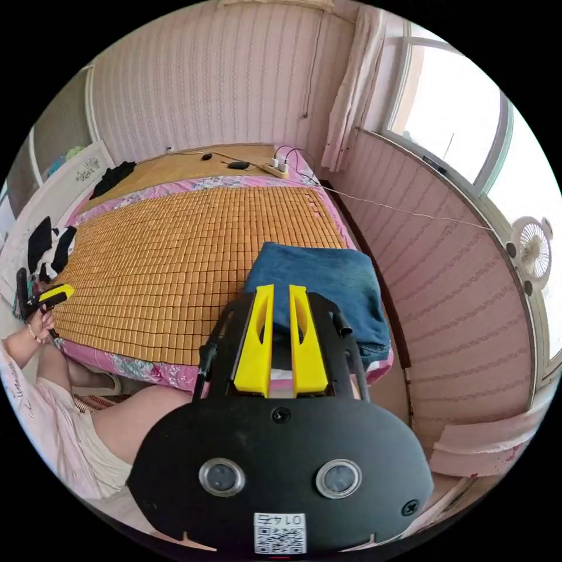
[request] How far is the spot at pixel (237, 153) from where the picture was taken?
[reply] approx. 100.5 centimetres
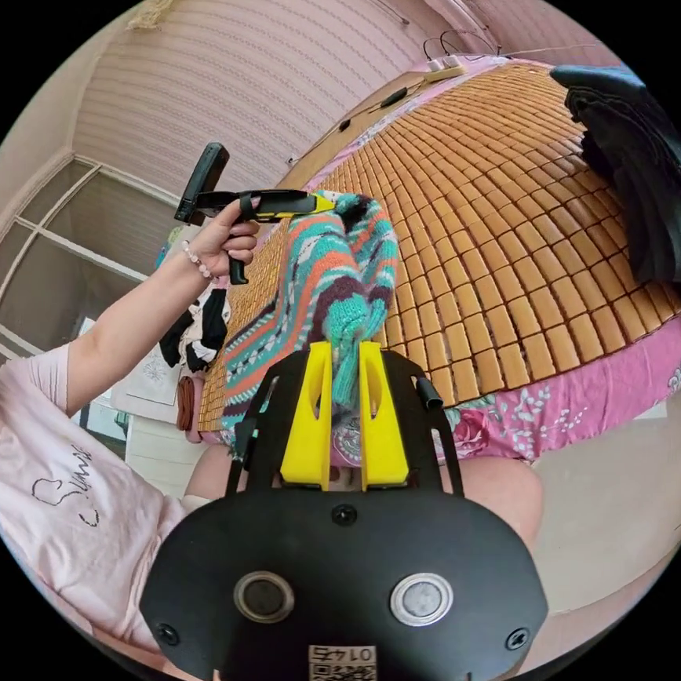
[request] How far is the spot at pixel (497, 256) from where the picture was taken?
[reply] approx. 18.5 centimetres
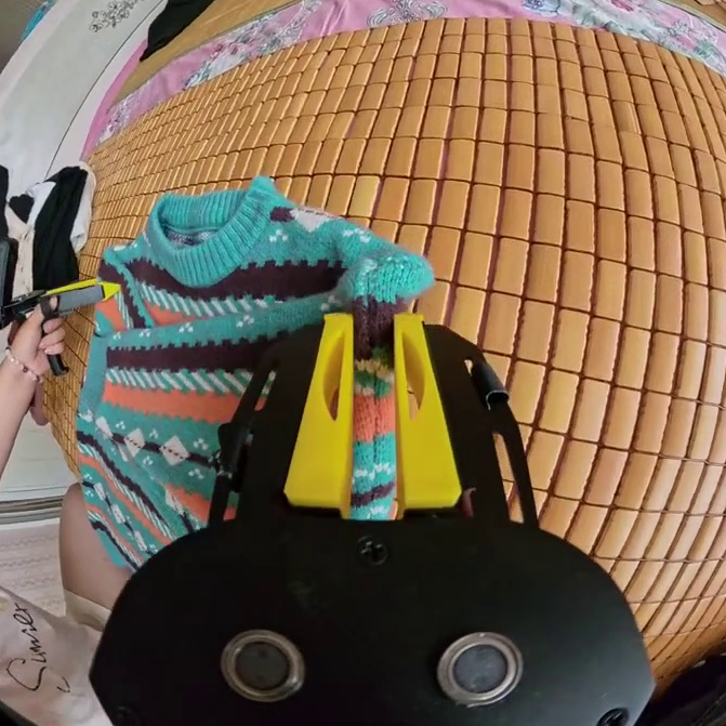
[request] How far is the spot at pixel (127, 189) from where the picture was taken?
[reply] approx. 37.0 centimetres
